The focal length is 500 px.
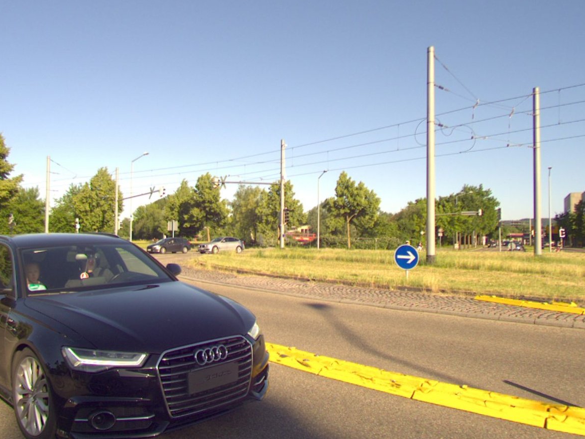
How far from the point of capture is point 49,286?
5474 mm

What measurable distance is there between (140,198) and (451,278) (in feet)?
126

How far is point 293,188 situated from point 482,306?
5802 cm

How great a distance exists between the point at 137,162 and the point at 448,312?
156 feet

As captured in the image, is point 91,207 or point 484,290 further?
point 91,207

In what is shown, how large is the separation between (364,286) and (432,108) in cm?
1092

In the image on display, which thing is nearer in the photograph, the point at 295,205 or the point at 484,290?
the point at 484,290

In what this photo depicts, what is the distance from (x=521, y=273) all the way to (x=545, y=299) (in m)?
8.46

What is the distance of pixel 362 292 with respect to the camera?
40.4 feet

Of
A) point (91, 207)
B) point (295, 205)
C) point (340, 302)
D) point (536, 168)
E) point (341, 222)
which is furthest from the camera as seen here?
point (341, 222)

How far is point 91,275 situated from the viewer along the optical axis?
593 centimetres

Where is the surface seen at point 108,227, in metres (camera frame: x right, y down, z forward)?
(-23.04, 1.01, 60.46)

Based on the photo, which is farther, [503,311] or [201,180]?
[201,180]

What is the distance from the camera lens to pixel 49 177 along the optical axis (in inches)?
1707

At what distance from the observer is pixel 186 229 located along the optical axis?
60969 millimetres

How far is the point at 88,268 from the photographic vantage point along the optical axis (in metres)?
6.04

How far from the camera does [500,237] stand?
57.2m

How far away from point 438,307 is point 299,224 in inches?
2306

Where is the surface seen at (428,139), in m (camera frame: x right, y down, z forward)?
(5.38, -3.10, 20.89)

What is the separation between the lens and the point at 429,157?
20743 mm

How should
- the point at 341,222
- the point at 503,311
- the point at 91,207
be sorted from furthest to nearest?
the point at 341,222
the point at 91,207
the point at 503,311

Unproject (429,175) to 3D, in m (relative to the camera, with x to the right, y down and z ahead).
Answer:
(5.36, -1.73, 20.78)

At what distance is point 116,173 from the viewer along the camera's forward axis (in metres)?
50.6
